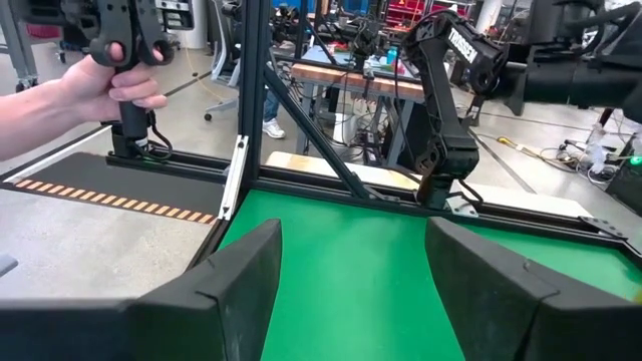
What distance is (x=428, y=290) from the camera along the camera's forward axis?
0.46m

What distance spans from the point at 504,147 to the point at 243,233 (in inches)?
151.33

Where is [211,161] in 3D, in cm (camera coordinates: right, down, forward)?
(-22.3, -3.3, 66.7)

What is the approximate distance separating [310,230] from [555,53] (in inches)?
16.31

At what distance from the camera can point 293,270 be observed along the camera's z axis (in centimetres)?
46.0

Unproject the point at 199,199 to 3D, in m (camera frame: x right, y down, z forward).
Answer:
(-0.236, 0.042, 0.637)

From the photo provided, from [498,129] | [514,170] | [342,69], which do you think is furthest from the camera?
[498,129]

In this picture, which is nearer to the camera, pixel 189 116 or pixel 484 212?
pixel 484 212

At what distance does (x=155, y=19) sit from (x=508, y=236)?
25.60 inches

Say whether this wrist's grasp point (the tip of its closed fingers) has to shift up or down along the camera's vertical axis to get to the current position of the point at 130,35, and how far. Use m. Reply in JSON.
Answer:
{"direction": "up", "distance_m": 0.158}

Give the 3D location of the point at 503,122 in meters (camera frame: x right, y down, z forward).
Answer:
(2.535, -0.760, 4.446)

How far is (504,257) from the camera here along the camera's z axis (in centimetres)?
7.3

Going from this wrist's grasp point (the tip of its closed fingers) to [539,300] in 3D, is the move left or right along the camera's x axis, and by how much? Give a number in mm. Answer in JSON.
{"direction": "right", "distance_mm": 29}

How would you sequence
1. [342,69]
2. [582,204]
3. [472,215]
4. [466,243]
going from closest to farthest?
[466,243]
[472,215]
[342,69]
[582,204]

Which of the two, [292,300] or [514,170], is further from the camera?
[514,170]

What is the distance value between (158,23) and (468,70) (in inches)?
17.30

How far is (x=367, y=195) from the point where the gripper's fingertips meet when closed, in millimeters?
524

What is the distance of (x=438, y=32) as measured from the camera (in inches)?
23.45

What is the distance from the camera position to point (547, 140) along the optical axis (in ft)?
13.02

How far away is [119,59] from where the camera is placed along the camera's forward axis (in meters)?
0.31

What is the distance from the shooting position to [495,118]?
14.939 ft

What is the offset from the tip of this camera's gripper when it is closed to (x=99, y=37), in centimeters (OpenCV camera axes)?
(-21.6, -15.0, 19.2)

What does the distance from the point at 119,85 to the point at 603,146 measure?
4.57 meters

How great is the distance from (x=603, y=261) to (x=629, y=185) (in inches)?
123.99

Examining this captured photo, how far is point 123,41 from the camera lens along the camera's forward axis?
1.014 ft

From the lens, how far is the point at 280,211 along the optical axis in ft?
1.90

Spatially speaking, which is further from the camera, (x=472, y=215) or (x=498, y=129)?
(x=498, y=129)
